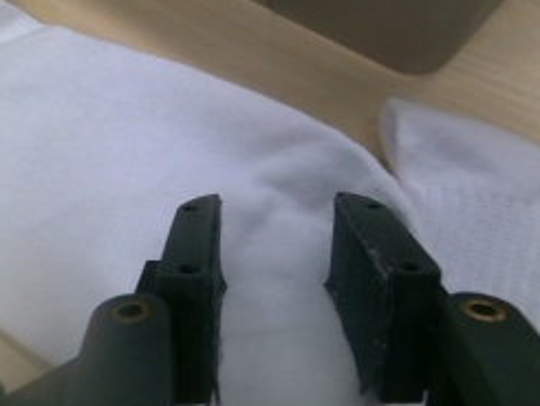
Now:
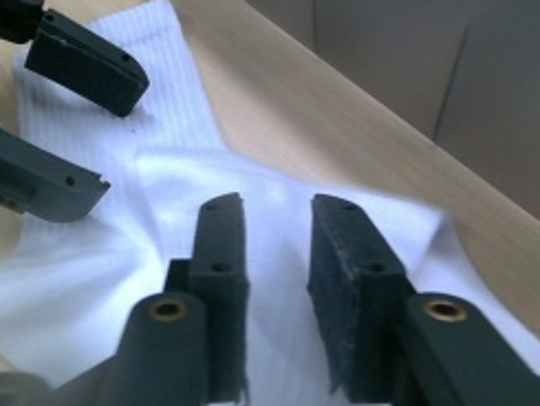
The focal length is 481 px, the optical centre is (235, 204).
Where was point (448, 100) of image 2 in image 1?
out of view
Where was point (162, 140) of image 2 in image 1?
out of view
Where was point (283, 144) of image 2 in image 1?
out of view
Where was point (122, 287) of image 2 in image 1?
out of view
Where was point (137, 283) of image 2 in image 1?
out of view
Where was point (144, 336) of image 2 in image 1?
on the gripper
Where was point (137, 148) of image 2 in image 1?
out of view
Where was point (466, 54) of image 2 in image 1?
out of view
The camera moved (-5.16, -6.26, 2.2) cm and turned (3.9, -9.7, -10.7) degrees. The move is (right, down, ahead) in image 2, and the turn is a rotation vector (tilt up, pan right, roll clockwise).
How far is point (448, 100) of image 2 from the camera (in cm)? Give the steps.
Same point in image 1: out of view, so can't triangulate
Depth by eye ≈ 14.0 cm
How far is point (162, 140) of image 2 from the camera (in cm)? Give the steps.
Same point in image 1: out of view, so can't triangulate
Depth by eye ≈ 17.5 cm
